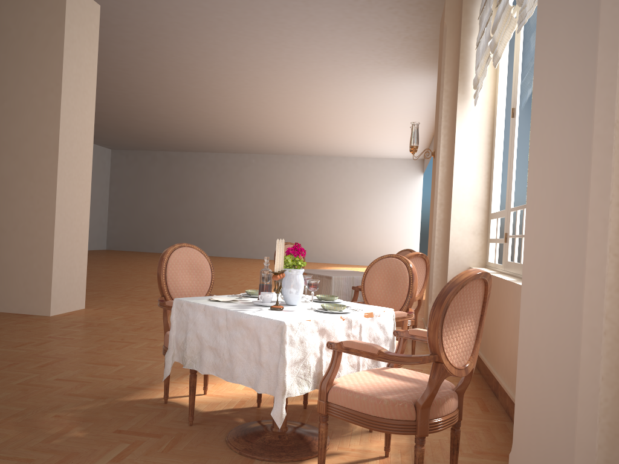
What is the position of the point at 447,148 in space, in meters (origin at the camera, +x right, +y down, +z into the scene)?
(1.38, -0.90, 5.35)

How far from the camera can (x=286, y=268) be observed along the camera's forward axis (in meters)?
2.56

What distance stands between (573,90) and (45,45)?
5.95 m

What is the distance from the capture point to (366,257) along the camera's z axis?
1982 cm

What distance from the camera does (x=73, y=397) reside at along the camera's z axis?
10.3 feet

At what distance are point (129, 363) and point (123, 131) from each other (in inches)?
573

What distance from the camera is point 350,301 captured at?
4720 millimetres

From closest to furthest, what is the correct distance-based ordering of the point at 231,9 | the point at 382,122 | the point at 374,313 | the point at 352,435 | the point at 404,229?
the point at 374,313 < the point at 352,435 < the point at 231,9 < the point at 382,122 < the point at 404,229

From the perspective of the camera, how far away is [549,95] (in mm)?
1442

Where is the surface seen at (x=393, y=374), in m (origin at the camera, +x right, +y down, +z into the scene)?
(0.37, 0.59, 2.34)

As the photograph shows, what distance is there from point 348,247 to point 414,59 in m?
11.6

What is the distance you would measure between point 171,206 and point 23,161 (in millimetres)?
15359

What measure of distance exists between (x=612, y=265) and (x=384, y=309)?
1.59m

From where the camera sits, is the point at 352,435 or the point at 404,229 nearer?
the point at 352,435

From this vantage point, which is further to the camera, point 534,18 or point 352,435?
point 534,18

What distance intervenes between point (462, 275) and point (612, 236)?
2.87 feet

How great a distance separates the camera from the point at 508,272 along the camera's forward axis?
4.12 m

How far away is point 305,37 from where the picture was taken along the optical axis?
26.6 feet

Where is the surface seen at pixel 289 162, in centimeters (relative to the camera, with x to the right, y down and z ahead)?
(-74, -289, 2027)

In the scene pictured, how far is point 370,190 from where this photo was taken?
19.8 m

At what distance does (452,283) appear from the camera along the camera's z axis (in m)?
1.91

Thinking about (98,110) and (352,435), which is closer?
(352,435)

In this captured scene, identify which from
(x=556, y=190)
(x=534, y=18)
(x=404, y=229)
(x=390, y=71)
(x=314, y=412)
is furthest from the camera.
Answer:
(x=404, y=229)
